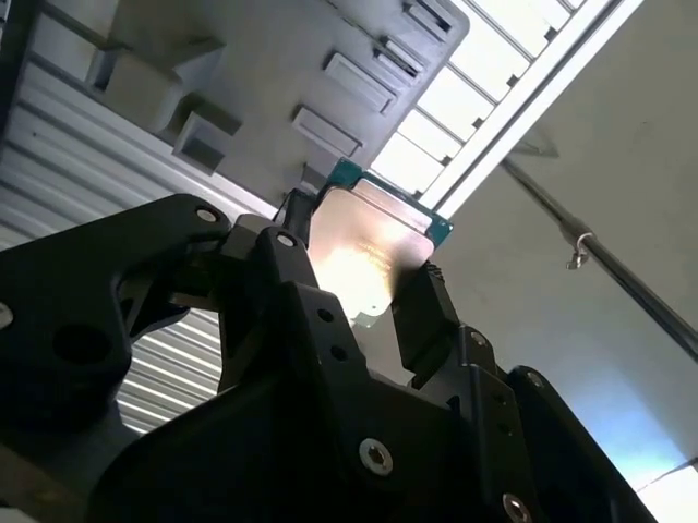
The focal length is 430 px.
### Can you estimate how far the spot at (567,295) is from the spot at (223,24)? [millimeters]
1499 millimeters

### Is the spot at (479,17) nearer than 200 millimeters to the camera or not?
no

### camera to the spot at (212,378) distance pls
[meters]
0.511 meters

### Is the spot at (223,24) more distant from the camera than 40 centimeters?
no

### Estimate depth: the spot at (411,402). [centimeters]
8.5 centimeters

